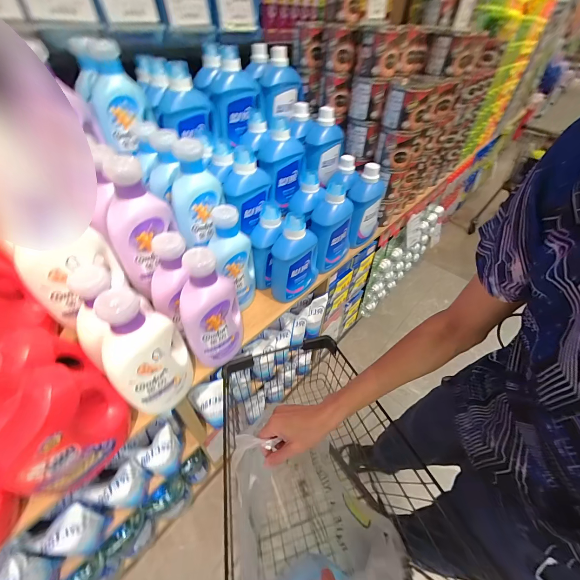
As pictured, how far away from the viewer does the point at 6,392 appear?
39.6 centimetres

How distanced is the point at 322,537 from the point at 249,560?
9.21 inches

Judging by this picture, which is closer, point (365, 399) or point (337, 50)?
point (365, 399)

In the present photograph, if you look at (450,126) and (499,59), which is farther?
(499,59)

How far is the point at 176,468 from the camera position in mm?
794

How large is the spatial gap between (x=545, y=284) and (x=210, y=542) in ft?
4.274

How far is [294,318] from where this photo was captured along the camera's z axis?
966 millimetres

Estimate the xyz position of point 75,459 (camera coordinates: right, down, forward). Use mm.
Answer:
(-365, 289, 486)

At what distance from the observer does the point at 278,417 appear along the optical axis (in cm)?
44.5

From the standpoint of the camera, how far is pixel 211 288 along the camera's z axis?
1.836 ft

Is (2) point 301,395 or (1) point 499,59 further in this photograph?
(1) point 499,59

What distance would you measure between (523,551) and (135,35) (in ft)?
4.969

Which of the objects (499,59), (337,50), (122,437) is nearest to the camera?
(122,437)

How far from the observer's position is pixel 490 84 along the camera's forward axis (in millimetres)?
1511

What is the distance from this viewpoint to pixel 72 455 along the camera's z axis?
1.575 ft

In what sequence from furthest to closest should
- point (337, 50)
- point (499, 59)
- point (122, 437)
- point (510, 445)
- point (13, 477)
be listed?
point (499, 59), point (337, 50), point (122, 437), point (13, 477), point (510, 445)

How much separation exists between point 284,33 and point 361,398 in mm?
1555

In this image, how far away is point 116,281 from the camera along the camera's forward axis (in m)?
0.616

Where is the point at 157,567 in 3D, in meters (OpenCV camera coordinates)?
(-0.442, 0.931, 0.962)

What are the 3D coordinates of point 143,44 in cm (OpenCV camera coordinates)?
(-48.6, -81.8, 90.9)

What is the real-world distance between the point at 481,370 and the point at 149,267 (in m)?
0.679

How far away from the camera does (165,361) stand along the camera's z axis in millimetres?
551

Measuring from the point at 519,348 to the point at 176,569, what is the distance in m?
1.257
